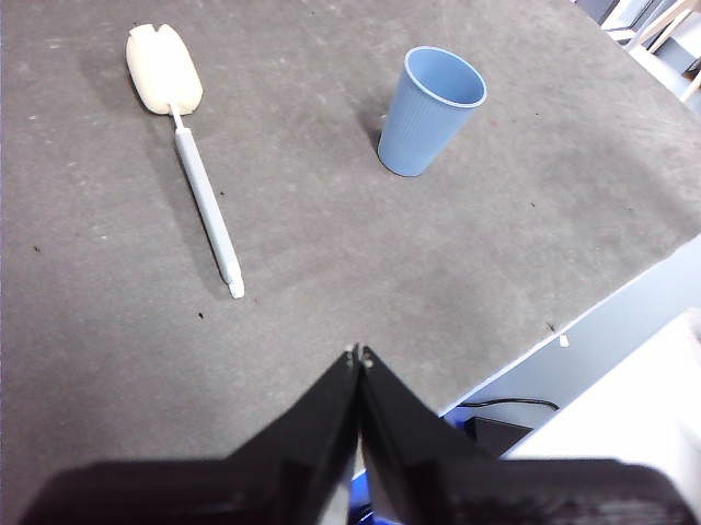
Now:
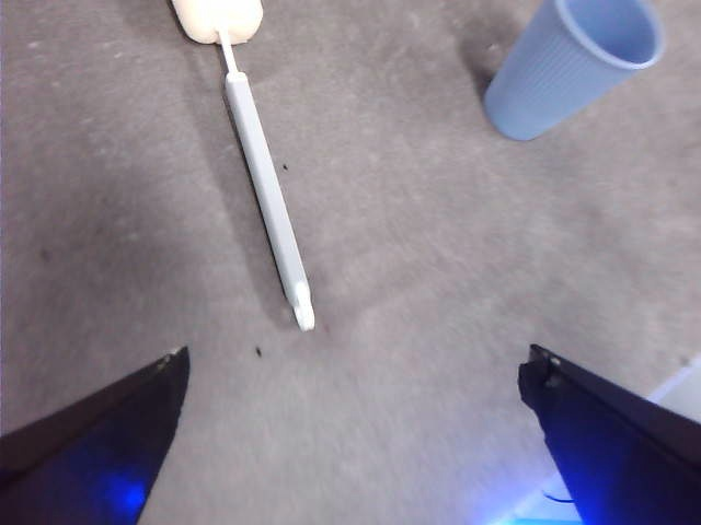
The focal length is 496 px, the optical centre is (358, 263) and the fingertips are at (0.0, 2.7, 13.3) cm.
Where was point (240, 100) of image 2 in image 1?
[186, 145]
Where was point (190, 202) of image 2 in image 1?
[148, 216]
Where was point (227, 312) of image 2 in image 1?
[176, 288]
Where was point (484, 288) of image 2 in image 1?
[382, 274]
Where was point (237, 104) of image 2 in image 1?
[183, 148]
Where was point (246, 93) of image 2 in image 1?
[191, 140]
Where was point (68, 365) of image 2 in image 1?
[52, 321]
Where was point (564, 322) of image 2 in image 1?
[448, 298]
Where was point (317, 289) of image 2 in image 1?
[248, 274]
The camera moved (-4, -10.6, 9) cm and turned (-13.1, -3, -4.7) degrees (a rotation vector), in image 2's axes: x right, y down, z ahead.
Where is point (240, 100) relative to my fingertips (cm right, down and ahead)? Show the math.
In image 1: (186, 145)
Lens distortion: small
With the camera's turn undone = (186, 145) rotated by (13.1, 3, 4.7) degrees = (217, 5)
Parallax in y = 5 − 100 = -95 px
Pixels from centre = 5 − 263 = -258 px
Depth = (focal length × move down − pixels from centre × move ahead) ÷ parallax = (496 × (-10.6) − (-258) × 9) ÷ (-95) = (-5257.6 − (-2322)) ÷ (-95) = -2935.6 ÷ (-95) = 30.9 cm
Right of the camera = (x − centre x) × depth ÷ focal length = (240 − 358) × 30.9 ÷ 496 = -7.4 cm
Down from the camera = (y − centre y) × depth ÷ focal length = (100 − 263) × 30.9 ÷ 496 = -10.2 cm
Offset = (right, down, depth) − fingertips = (-7.4, -10.2, 30.9) − (0.0, 2.7, 13.3) = (-7.4, -12.9, 17.6) cm
If I closed now, would that point be between the fingertips? no
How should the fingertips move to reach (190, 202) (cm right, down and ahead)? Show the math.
In image 1: (148, 216)
Lens distortion: small
With the camera's turn undone = (148, 216) rotated by (13.1, 3, 4.7) degrees = (177, 82)
Parallax in y = 82 − 202 = -120 px
Pixels from centre = 82 − 263 = -181 px
Depth = (focal length × move down − pixels from centre × move ahead) ÷ parallax = (496 × (-10.6) − (-181) × 9) ÷ (-120) = (-5257.6 − (-1629)) ÷ (-120) = -3628.6 ÷ (-120) = 30.2 cm
Right of the camera = (x − centre x) × depth ÷ focal length = (190 − 358) × 30.2 ÷ 496 = -10.2 cm
Down from the camera = (y − centre y) × depth ÷ focal length = (202 − 263) × 30.2 ÷ 496 = -3.7 cm
Offset = (right, down, depth) − fingertips = (-10.2, -3.7, 30.2) − (0.0, 2.7, 13.3) = (-10.2, -6.4, 16.9) cm
If I closed now, would that point be between the fingertips? no
